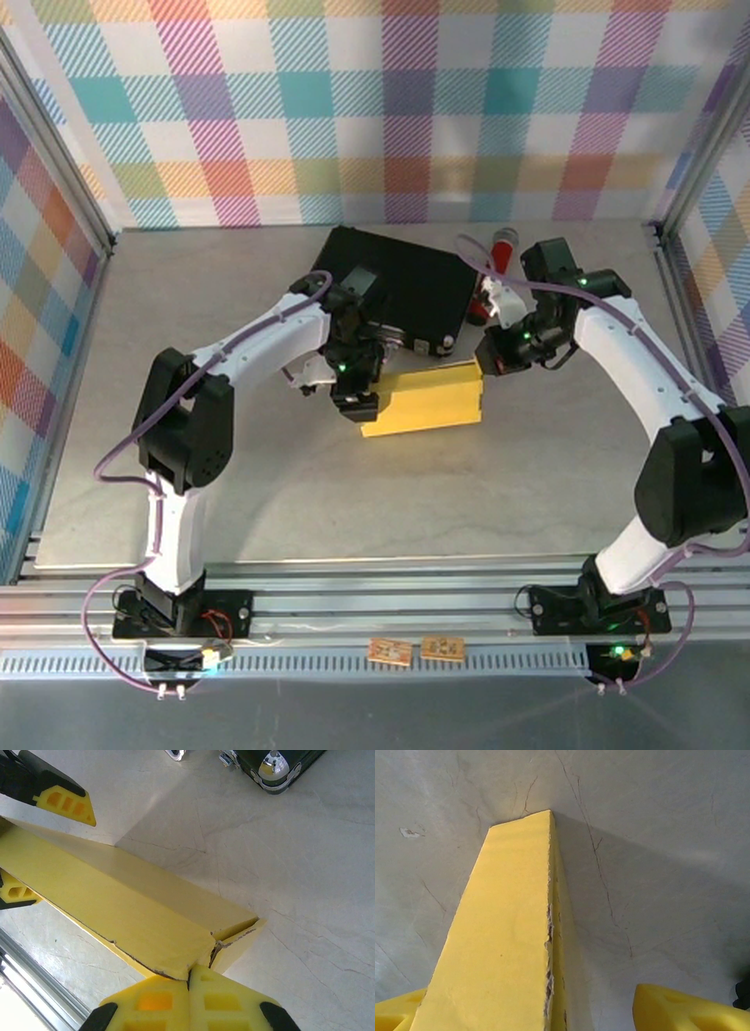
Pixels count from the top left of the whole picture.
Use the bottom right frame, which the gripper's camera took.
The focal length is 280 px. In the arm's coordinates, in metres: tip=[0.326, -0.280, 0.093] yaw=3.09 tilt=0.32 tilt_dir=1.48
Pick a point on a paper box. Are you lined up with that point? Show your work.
Paper box: pixel (504, 955)
Where the gripper would land: (546, 858)
Gap right in the picture ~ -0.010 m
Gap up in the picture ~ 0.028 m (as if seen from straight overhead; perspective puts the point's pixel below the landing spot)
Picture right, in the arm's axes = (cos(yaw), sin(yaw)) = (cos(3.09), sin(3.09)) = (-0.999, 0.052)
Picture up, in the arm's axes = (-sin(yaw), cos(yaw)) = (-0.052, -0.999)
Move = gap right * picture right + gap up * picture up = -0.010 * (-0.999, 0.052) + 0.028 * (-0.052, -0.999) = (0.009, -0.028) m
Target = tip + move = (0.326, -0.280) + (0.009, -0.028) = (0.335, -0.308) m
Distance to move = sqrt(0.009**2 + (-0.028)**2) = 0.029 m
Lined up (within 0.02 m)? 0.029 >= 0.02, so no
